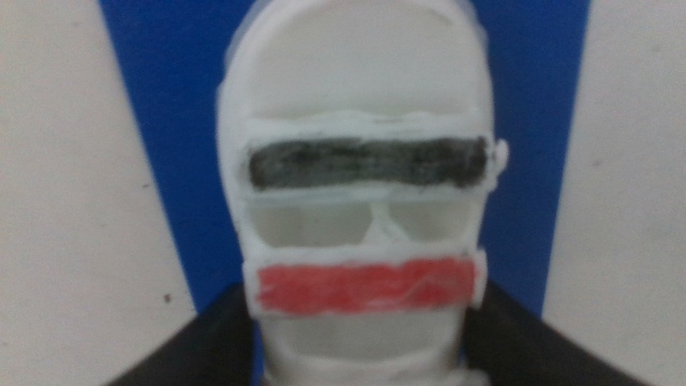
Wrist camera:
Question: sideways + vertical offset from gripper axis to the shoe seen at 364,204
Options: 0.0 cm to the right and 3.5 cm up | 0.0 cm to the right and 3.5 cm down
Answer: 0.0 cm to the right and 3.5 cm up

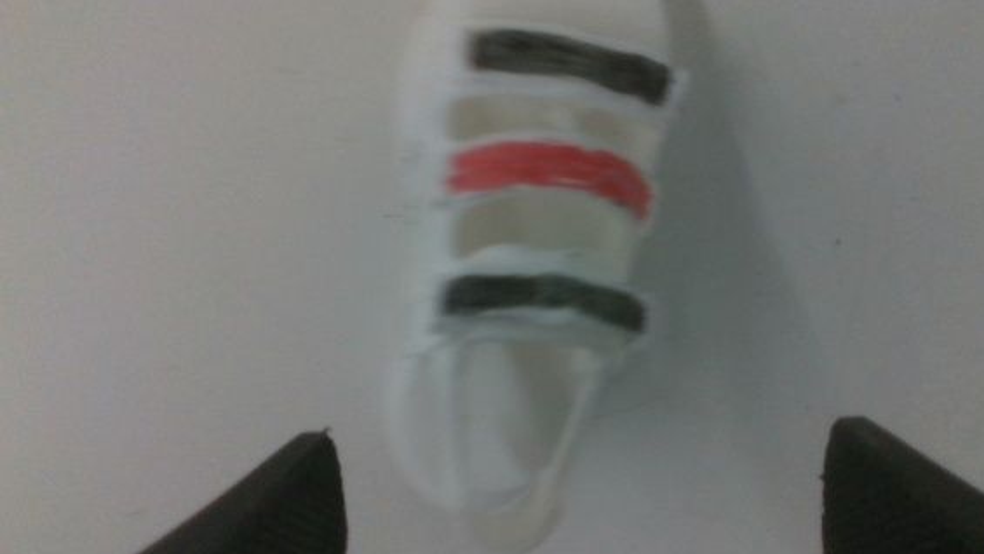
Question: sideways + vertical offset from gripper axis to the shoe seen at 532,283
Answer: 0.9 cm to the left and 1.8 cm up

